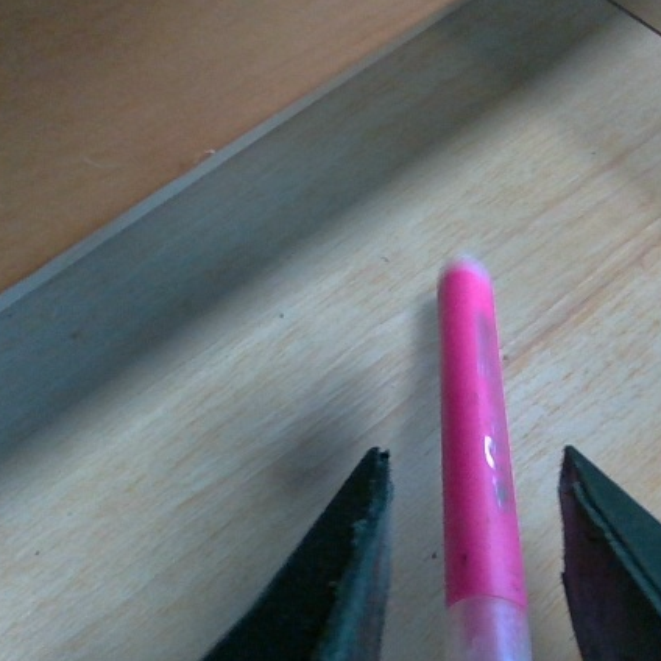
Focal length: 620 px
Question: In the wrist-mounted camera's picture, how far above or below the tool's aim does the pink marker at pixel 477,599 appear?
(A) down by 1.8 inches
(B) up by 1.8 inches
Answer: A

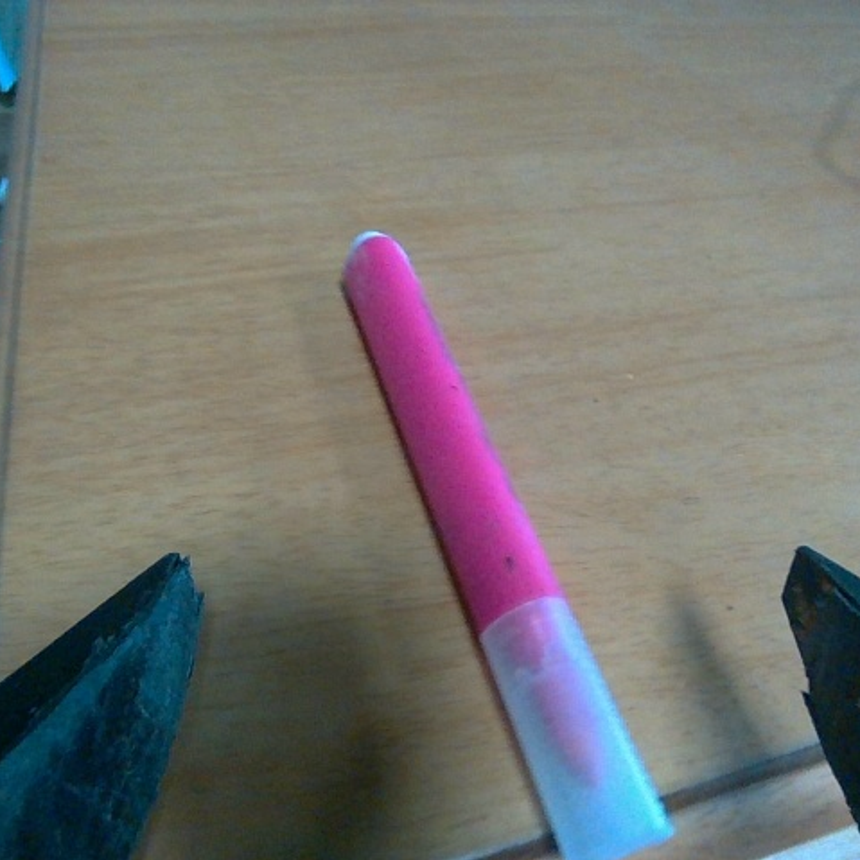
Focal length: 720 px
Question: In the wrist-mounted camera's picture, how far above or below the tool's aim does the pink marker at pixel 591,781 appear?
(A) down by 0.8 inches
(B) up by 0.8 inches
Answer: A

